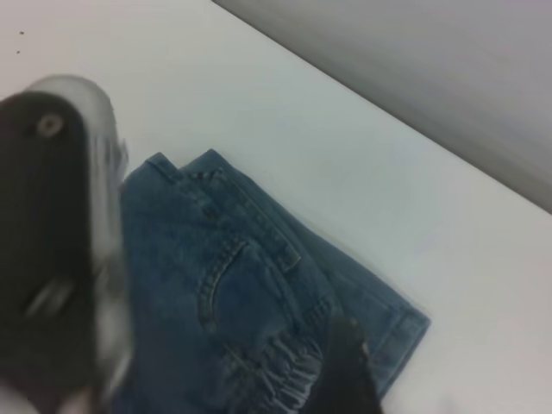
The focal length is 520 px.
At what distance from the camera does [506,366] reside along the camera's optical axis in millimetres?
391

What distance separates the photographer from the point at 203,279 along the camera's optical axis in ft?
1.374

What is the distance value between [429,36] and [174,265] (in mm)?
286

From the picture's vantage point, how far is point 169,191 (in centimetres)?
45.3

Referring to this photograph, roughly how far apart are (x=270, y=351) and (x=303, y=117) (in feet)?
0.721

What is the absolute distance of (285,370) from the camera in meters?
0.390

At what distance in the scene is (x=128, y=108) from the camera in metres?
0.505

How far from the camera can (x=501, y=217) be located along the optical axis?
1.454 feet

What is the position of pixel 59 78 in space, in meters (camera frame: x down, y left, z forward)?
(-0.133, 0.210, 0.527)

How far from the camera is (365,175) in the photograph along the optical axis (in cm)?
46.5

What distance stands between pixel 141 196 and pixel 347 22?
24.9cm

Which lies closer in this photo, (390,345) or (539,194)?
(390,345)

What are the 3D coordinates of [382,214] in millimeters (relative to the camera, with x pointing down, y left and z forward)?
(2, -95, 449)

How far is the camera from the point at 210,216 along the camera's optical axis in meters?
0.440

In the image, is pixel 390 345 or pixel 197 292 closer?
pixel 390 345

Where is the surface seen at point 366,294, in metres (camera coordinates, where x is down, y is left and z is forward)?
(0.065, -0.074, 0.413)

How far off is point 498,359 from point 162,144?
33.2 cm

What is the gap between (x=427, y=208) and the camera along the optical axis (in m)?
0.449

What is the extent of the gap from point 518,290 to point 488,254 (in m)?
0.035

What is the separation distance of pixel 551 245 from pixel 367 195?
15.2 cm
